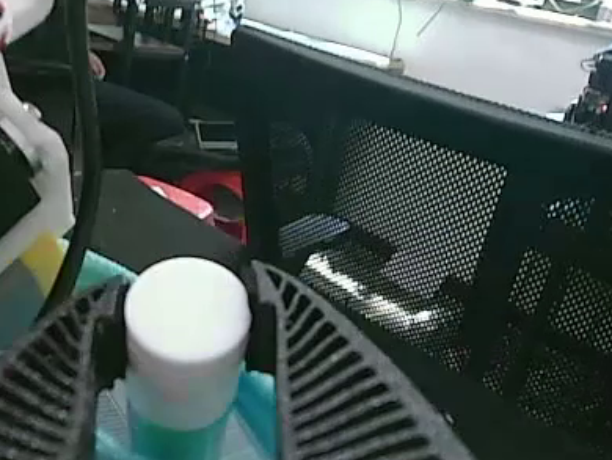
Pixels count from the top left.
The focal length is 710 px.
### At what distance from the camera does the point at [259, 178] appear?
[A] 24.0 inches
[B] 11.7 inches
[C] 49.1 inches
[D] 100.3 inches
[A]

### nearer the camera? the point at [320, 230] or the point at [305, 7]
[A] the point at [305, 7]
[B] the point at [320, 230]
[B]

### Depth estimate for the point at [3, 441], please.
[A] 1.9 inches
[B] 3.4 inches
[B]

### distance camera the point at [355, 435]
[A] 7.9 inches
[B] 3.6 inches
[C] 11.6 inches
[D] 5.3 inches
[B]

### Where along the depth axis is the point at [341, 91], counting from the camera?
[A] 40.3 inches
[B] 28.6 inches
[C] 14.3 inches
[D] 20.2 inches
[D]

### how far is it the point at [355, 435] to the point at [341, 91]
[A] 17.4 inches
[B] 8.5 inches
[A]

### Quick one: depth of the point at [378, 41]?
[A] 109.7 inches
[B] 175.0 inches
[A]

